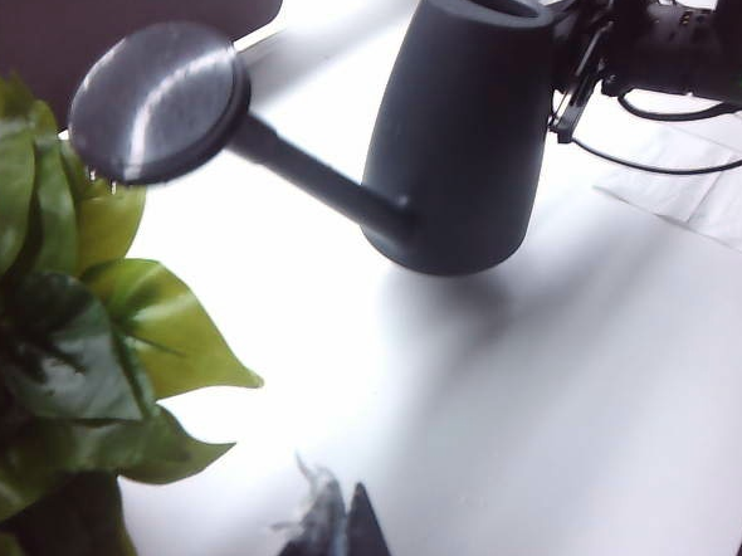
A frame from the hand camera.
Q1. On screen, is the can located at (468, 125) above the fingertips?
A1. Yep.

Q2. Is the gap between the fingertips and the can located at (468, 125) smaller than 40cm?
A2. Yep.

